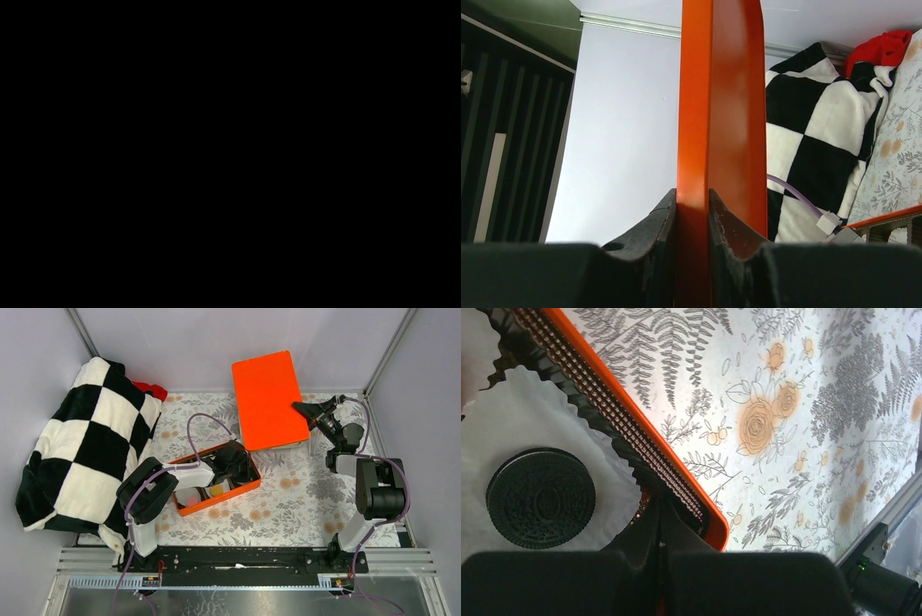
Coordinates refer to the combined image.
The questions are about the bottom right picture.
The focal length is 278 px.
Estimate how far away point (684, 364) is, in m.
0.171
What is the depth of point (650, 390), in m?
0.161
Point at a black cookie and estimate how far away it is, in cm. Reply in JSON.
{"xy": [540, 497], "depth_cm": 13.2}
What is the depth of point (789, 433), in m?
0.246
